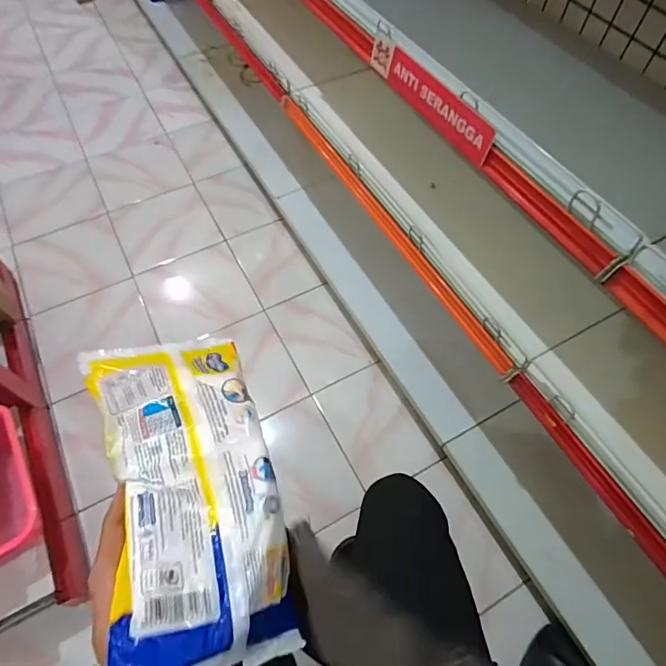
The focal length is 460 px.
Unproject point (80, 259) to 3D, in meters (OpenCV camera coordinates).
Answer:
(-0.780, -0.225, 1.412)

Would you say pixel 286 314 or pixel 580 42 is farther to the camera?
pixel 286 314

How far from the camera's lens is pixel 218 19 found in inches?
52.57

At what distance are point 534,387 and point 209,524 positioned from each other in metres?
0.563

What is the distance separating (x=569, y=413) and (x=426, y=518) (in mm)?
276

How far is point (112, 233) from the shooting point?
4.766 ft

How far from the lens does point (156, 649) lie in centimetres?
29.5

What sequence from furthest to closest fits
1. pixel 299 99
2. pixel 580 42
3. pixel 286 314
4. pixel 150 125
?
1. pixel 150 125
2. pixel 286 314
3. pixel 299 99
4. pixel 580 42

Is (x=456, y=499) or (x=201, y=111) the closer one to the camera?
(x=456, y=499)

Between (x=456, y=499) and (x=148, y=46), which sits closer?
(x=456, y=499)

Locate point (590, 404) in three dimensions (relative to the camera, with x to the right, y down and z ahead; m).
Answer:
(0.388, 0.108, 0.691)

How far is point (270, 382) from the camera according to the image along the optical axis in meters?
1.201

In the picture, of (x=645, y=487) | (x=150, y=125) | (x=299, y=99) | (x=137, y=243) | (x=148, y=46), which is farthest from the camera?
(x=148, y=46)

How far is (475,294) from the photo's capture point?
810 mm

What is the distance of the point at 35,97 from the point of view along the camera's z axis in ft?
5.723

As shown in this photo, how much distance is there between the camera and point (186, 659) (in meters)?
0.296

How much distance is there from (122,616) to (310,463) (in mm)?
805

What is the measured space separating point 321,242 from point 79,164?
0.913m

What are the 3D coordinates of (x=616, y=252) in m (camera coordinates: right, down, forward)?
(0.343, -0.097, 0.554)

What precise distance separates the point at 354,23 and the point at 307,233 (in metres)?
0.593

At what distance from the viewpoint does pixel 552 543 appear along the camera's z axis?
2.941 feet

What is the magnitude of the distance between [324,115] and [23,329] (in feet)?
3.086

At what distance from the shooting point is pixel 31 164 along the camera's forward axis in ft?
5.068
